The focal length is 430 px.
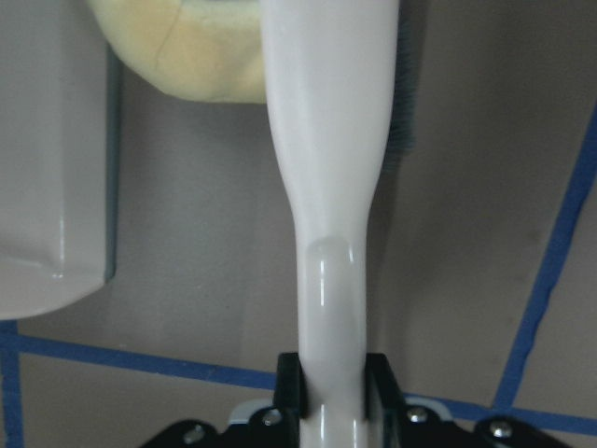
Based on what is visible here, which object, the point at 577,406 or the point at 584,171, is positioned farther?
the point at 577,406

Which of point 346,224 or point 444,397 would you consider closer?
point 346,224

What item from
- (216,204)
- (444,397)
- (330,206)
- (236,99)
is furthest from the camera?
(444,397)

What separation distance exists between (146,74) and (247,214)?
6.6 cm

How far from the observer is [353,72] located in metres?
0.125

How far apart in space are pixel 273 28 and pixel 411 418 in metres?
0.114

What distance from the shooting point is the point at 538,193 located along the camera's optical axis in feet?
0.585

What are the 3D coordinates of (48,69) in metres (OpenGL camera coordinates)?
(-0.096, 0.059, -0.164)

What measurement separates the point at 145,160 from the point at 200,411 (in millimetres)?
125

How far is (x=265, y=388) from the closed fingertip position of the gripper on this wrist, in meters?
0.061

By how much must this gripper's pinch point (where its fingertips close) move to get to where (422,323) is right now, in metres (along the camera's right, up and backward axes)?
(0.044, 0.013, -0.037)

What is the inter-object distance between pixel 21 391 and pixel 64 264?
0.081 m

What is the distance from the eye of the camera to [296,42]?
12.4 centimetres

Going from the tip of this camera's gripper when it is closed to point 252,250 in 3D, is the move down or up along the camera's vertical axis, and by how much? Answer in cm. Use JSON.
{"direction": "up", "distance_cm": 4.7}

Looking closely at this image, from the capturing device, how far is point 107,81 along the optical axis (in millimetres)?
167

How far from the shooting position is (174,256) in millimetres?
190

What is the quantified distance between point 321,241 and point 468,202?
0.079 metres

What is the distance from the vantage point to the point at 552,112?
168 mm

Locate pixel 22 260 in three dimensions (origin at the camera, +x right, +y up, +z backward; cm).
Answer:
(-11.8, -1.5, -18.5)

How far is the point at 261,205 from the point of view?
0.182 meters

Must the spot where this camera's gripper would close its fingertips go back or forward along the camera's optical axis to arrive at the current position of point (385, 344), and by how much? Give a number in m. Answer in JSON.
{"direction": "forward", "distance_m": 0.041}

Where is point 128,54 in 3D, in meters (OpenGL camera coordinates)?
(-0.062, 0.061, -0.156)

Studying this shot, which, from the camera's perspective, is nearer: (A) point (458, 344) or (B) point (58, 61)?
(B) point (58, 61)

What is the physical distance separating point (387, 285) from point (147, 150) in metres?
0.117

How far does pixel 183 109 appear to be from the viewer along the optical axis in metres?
0.171

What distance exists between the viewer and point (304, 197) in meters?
0.134

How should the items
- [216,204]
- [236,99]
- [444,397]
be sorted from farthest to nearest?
1. [444,397]
2. [216,204]
3. [236,99]
